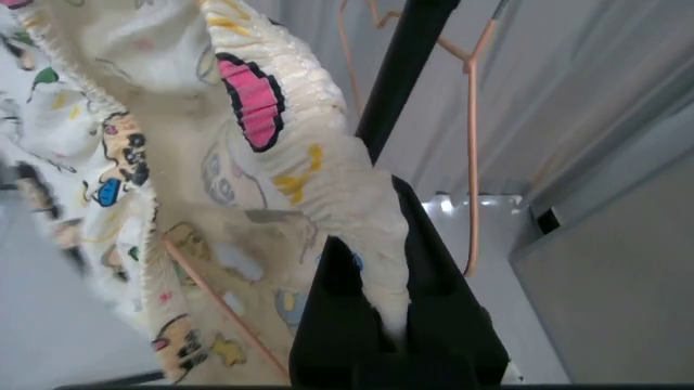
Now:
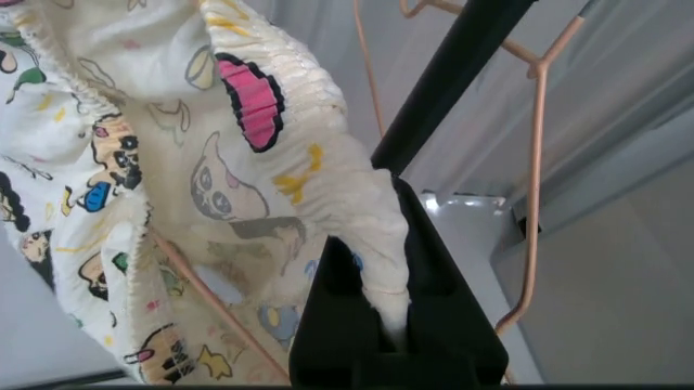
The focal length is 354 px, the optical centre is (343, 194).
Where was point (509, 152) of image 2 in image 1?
[520, 150]
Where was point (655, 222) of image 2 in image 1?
[674, 212]
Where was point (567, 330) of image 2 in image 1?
[590, 327]
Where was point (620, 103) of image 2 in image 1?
[631, 94]
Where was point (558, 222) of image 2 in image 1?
[575, 218]
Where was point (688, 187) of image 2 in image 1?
out of view
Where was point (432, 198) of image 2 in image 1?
[446, 200]
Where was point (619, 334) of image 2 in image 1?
[644, 329]
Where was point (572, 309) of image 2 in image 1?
[593, 305]
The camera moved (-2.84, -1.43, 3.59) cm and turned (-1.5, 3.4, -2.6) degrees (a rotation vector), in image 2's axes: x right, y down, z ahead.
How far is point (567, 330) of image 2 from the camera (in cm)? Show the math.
In image 1: (590, 327)
Lens distortion: small
Corrected for the turn = (590, 327) rotated by (1.5, -3.4, 2.6) degrees = (552, 322)
Disparity in x = 552 - 567 = -15 px
Pixels from centre = 552 - 343 = 209 px
Depth = (focal length * move right - pixels from centre * move ahead) / disparity = (354 * (-2.84) - 209 * 3.59) / (-15) = (-1005.36 - 750.31) / (-15) = -1755.67 / (-15) = 117.0 cm
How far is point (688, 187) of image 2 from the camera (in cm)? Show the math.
In image 1: out of view, so can't triangulate
Depth by eye: about 94.0 cm
